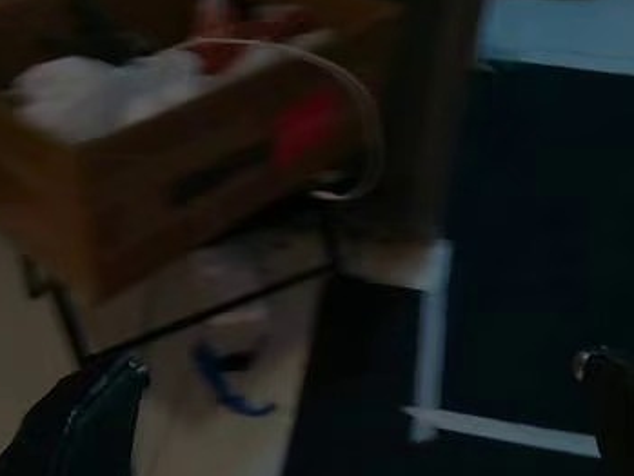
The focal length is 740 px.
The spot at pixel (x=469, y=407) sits 106.7 centimeters from the camera.
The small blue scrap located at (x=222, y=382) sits 109.2 centimeters from the camera.
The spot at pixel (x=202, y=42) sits 79.7 centimeters from the camera.
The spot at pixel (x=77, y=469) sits 7.9 centimeters from the camera.
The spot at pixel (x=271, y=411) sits 105.8 centimeters from the camera.
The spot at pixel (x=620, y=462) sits 9.6 centimeters from the camera.
